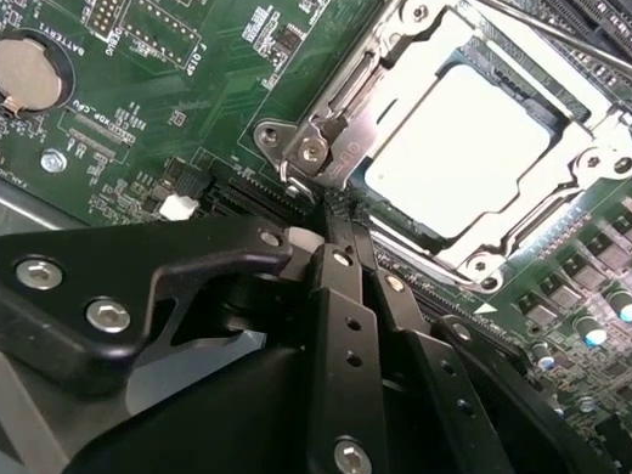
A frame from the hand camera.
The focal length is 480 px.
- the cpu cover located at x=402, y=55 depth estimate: 129 mm
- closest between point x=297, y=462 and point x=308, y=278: point x=297, y=462
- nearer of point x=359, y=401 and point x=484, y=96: point x=359, y=401
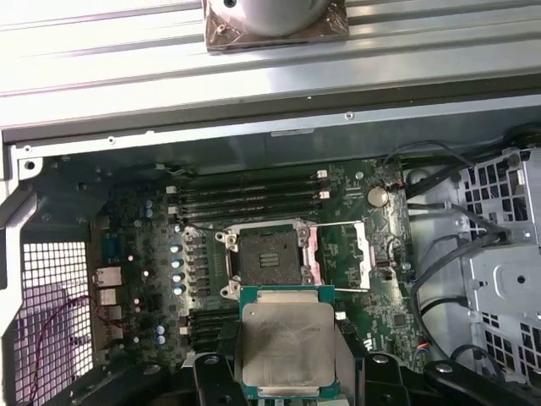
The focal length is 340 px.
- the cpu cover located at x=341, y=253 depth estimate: 333 mm
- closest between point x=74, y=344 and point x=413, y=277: point x=74, y=344
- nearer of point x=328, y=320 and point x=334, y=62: point x=328, y=320
